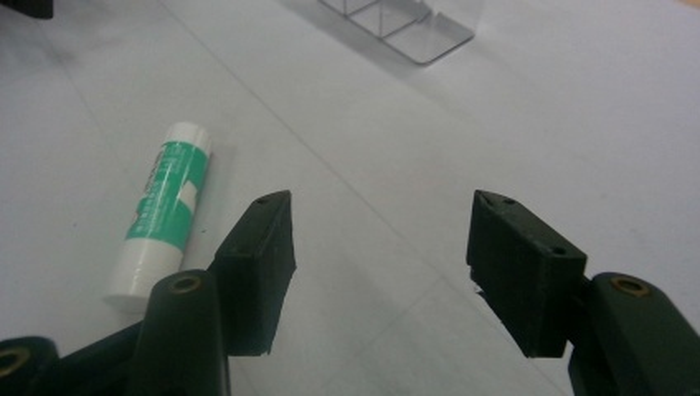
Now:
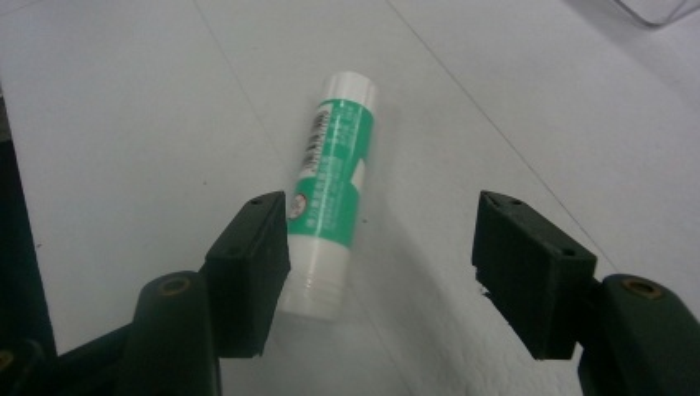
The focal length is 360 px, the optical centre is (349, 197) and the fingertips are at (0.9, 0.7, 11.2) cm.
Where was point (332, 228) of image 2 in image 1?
[157, 230]
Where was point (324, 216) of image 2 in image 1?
[152, 223]
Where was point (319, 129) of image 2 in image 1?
[156, 164]
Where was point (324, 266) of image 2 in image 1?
[152, 259]
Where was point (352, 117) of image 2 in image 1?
[180, 152]
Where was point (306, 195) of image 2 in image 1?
[139, 210]
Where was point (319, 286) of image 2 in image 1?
[146, 273]
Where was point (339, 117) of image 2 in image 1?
[170, 154]
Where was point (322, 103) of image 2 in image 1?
[161, 146]
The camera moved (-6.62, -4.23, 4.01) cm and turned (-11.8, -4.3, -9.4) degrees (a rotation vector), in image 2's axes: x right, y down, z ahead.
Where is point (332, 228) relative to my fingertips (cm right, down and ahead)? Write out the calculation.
Match in image 1: (157, 230)
Lens distortion: small
Corrected for the turn = (157, 230) rotated by (11.8, 4.3, 9.4) degrees = (192, 127)
Disparity in x = 192 − 332 = -140 px
Pixels from centre = 192 − 349 = -157 px
Depth = (focal length × move right − pixels from centre × move ahead) / disparity = (360 × (-6.62) − (-157) × 4.01) / (-140) = (-2383.2 − (-629.57)) / (-140) = -1753.63 / (-140) = 12.5 cm
Right of the camera = (x − centre x) × depth / focal length = (332 − 349) × 12.5 / 360 = -0.6 cm
Down from the camera = (y − centre y) × depth / focal length = (228 − 197) × 12.5 / 360 = 1.1 cm
From the fingertips = (right, down, depth) − fingertips = (-0.6, 1.1, 12.5) − (0.9, 0.7, 11.2) = (-1.5, 0.4, 1.3) cm
Is that point where the fingertips would close? maybe
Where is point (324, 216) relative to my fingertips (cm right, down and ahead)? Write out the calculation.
Match in image 1: (152, 223)
Lens distortion: small
Corrected for the turn = (152, 223) rotated by (11.8, 4.3, 9.4) degrees = (188, 119)
Disparity in x = 188 − 324 = -136 px
Pixels from centre = 188 − 349 = -161 px
Depth = (focal length × move right − pixels from centre × move ahead) / disparity = (360 × (-6.62) − (-161) × 4.01) / (-136) = (-2383.2 − (-645.61)) / (-136) = -1737.59 / (-136) = 12.8 cm
Right of the camera = (x − centre x) × depth / focal length = (324 − 349) × 12.8 / 360 = -0.9 cm
Down from the camera = (y − centre y) × depth / focal length = (216 − 197) × 12.8 / 360 = 0.7 cm
From the fingertips = (right, down, depth) − fingertips = (-0.9, 0.7, 12.8) − (0.9, 0.7, 11.2) = (-1.8, 0.0, 1.6) cm
Is that point where the fingertips would close? maybe
